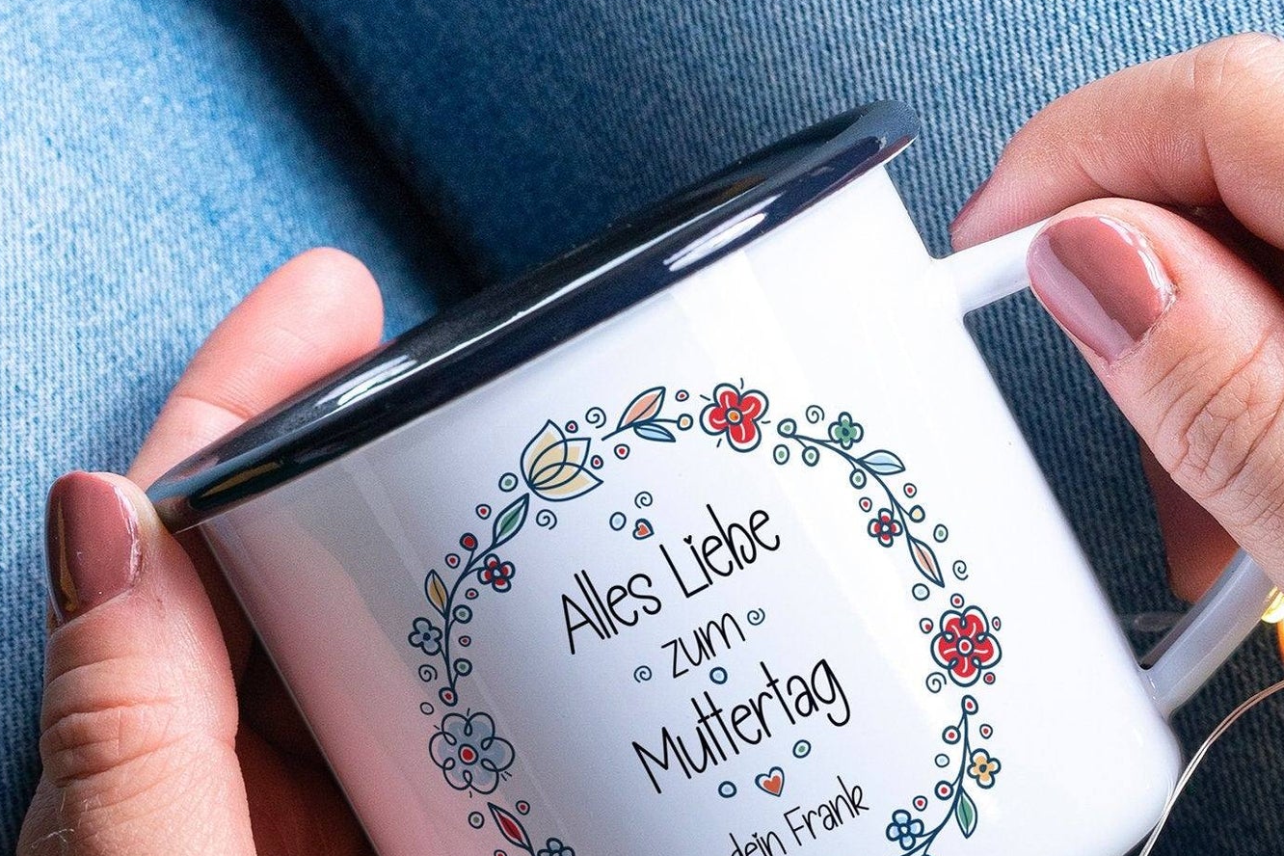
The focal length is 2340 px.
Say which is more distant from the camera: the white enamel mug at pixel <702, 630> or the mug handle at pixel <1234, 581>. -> the mug handle
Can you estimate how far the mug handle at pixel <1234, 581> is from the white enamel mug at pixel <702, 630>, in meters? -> ~0.069 meters
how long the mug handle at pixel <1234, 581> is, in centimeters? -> ~5.4 centimeters
